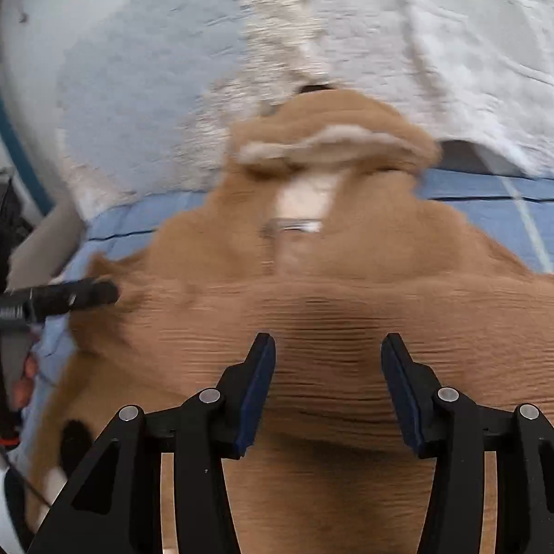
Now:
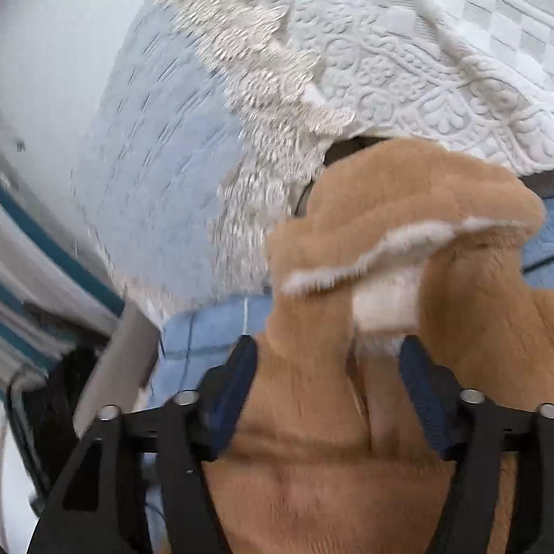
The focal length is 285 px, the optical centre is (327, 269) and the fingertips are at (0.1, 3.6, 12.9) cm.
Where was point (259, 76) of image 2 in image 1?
[277, 22]
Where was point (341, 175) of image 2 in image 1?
[304, 98]
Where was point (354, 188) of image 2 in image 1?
[312, 104]
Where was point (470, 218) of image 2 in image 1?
[384, 133]
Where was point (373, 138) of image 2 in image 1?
[336, 88]
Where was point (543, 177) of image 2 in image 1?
[450, 149]
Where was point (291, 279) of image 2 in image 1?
[247, 149]
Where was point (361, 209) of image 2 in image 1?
[312, 112]
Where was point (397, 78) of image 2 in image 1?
[370, 56]
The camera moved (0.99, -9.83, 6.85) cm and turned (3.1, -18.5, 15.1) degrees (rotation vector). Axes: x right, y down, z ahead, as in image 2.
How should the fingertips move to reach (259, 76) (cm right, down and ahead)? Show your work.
Same point in image 1: (277, 22)
Lens distortion: too large to triangulate
Depth ≈ 22.5 cm
Right of the camera ≈ -6.6 cm
Down from the camera ≈ -18.9 cm
From the fingertips = (right, down, depth) − fingertips = (-6.6, -18.9, 22.5) − (0.1, 3.6, 12.9) = (-6.7, -22.5, 9.6) cm
Would closing now pinch that exact spot? no
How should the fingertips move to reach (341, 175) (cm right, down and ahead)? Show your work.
Same point in image 1: (304, 98)
Lens distortion: too large to triangulate
Depth ≈ 17.4 cm
Right of the camera ≈ 0.9 cm
Down from the camera ≈ -6.0 cm
From the fingertips = (right, down, depth) − fingertips = (0.9, -6.0, 17.4) − (0.1, 3.6, 12.9) = (0.8, -9.6, 4.5) cm
Would closing now pinch that exact spot? no
